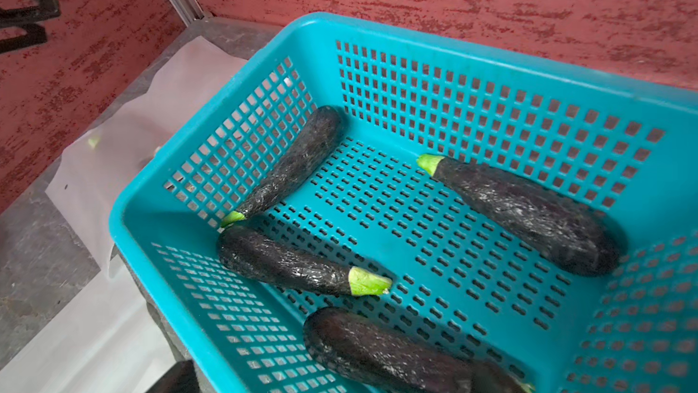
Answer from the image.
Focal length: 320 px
1. How big is the sideways gap from the hand to the teal basket near [652, 353], and which way, in cm? Number only. Positive means right.
14.9
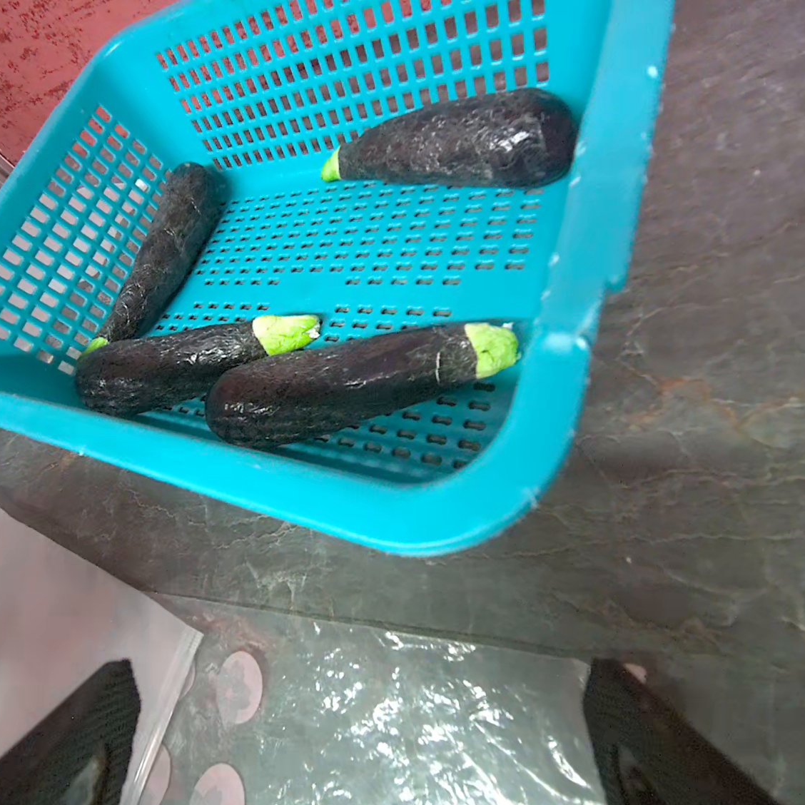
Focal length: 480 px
2. How big is the sideways gap from the hand to the teal basket near [232, 84], and which way, in cm? Number only. Count right as positive.
-8.6
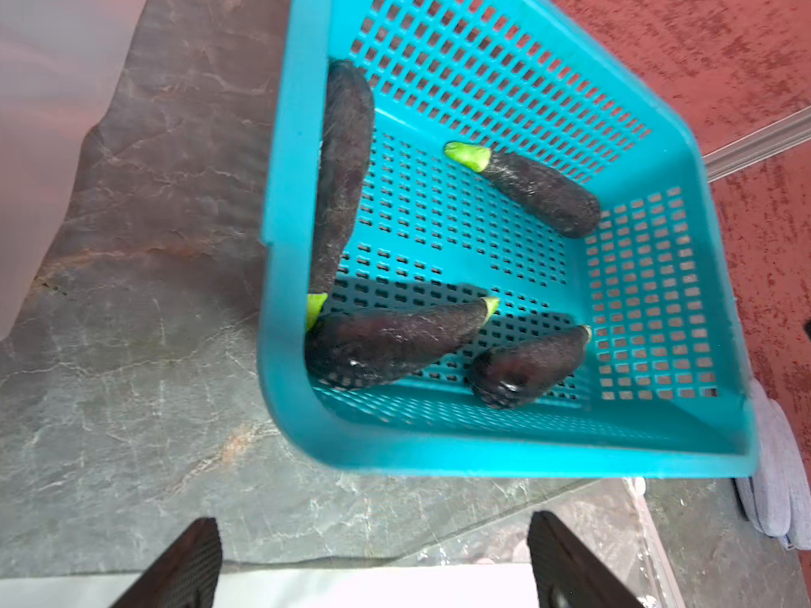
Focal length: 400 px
3. How big is the sideways gap from the hand to the teal basket near [481, 69], and which way, in cm? Number only. Count right as positive.
7.6
